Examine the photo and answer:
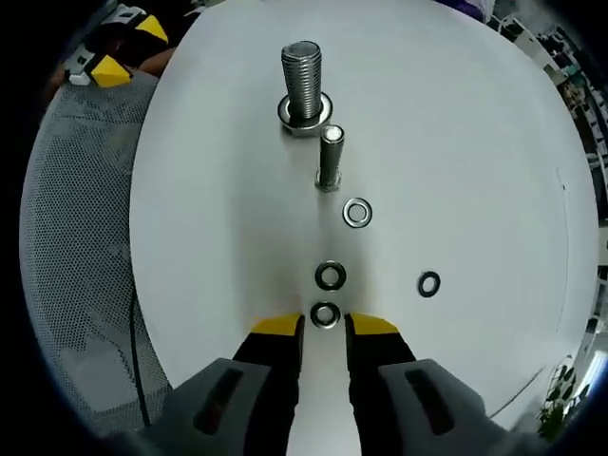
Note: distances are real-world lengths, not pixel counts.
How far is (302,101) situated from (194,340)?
0.622 feet

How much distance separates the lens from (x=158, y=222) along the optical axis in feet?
0.426

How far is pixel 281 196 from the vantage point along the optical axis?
12.9 cm

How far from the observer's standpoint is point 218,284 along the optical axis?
12.5 centimetres

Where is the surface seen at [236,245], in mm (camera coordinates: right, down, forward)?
(-54, 13, 127)

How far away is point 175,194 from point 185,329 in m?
0.111

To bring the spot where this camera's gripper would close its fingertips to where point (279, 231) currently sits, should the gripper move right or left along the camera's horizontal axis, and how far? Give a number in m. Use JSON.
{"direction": "left", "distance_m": 0.034}

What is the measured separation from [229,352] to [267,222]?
4.16 inches

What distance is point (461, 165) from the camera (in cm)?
12.9

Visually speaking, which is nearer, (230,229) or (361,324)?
(361,324)

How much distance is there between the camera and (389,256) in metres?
0.124

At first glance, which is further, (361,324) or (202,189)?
(202,189)

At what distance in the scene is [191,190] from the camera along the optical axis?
13.1cm

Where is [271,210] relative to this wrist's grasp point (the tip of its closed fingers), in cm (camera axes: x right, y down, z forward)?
(-4.0, -6.6, 0.0)

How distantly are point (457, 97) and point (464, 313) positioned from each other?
0.681 ft

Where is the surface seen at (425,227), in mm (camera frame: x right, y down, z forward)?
(76, 1, 125)

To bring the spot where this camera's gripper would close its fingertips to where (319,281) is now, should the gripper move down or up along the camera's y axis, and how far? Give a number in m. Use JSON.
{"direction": "up", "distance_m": 0.020}

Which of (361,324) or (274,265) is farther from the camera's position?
(274,265)

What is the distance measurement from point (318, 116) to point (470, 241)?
0.146m

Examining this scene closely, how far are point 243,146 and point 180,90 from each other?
0.426 feet

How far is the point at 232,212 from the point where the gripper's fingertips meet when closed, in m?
0.094

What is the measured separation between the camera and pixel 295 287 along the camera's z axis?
0.407 feet

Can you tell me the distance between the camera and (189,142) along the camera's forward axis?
0.440 feet

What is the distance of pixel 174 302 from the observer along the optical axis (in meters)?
0.124

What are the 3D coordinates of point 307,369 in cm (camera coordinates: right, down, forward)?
(-0.6, 10.4, 11.9)
